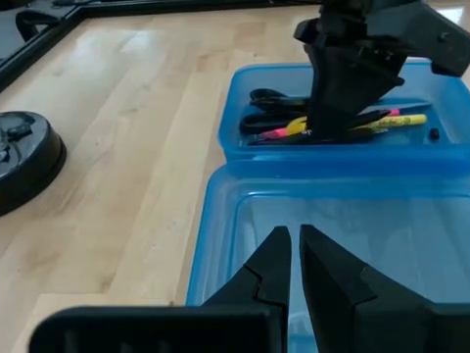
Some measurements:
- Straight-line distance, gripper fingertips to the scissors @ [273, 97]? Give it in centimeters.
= 23.6
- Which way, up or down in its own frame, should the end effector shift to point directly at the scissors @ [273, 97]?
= up
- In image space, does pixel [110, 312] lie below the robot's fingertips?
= yes
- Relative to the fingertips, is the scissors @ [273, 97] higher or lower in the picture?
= higher
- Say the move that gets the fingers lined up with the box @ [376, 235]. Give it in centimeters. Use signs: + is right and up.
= [7.5, -6.4]
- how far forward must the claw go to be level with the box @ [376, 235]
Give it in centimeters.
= 11.1
